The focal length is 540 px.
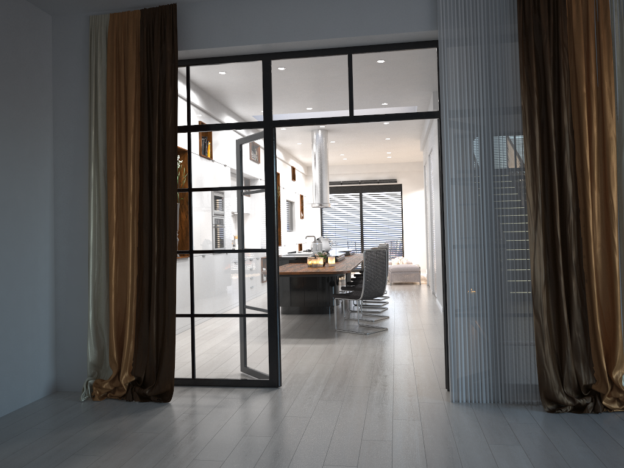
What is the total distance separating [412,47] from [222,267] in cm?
232

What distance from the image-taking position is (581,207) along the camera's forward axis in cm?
372

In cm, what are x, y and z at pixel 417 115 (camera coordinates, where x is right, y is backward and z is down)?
(82, -420, -81)

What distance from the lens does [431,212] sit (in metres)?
10.4

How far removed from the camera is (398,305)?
896 centimetres

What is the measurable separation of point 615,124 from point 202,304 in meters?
3.35

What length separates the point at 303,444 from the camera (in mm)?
3144

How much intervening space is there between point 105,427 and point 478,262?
9.05 ft

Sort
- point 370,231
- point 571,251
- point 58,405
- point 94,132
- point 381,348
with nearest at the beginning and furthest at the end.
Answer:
point 571,251
point 58,405
point 94,132
point 381,348
point 370,231

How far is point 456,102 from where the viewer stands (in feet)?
12.9

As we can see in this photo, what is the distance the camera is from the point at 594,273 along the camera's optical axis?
3.62 m

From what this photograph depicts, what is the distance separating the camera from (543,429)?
3290 mm

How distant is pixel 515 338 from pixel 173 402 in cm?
252

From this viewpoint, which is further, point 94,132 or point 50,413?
point 94,132

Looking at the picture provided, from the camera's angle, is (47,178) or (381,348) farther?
(381,348)

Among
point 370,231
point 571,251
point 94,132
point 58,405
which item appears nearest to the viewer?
point 571,251

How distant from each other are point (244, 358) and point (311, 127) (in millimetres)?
7037

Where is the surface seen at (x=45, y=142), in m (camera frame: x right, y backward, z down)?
(-2.14, -4.34, -0.62)

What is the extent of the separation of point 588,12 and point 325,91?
1.94 m

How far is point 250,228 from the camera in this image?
14.4 ft

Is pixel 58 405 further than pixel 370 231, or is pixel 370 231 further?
pixel 370 231

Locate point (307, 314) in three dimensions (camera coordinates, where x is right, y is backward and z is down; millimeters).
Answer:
(-70, -8242, 1438)

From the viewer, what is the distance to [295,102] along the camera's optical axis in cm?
436
